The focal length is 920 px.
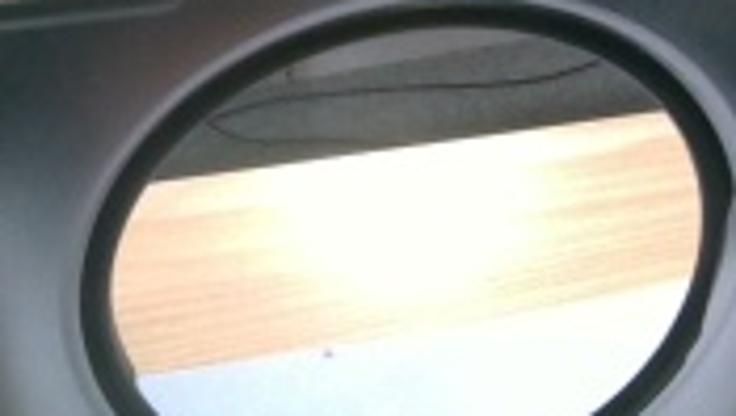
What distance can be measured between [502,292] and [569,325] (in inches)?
1.00

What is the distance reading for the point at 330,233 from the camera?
294 millimetres

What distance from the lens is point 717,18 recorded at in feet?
0.197

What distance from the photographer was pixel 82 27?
0.172 feet

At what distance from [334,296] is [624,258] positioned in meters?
0.091

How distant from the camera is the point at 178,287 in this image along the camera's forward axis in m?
0.270

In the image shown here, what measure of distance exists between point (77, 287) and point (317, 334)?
190 mm

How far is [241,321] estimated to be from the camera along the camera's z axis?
0.848 ft

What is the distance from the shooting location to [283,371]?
0.235m

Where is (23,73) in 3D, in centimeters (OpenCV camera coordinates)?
(-2.1, -0.8, 5.4)

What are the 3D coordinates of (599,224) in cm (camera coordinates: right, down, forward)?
(7.5, 0.5, 30.4)

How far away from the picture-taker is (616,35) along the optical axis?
0.062 metres

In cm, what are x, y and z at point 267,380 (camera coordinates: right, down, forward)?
(-2.5, 4.2, 23.2)

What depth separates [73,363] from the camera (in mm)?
71

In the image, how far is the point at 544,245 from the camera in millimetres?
293
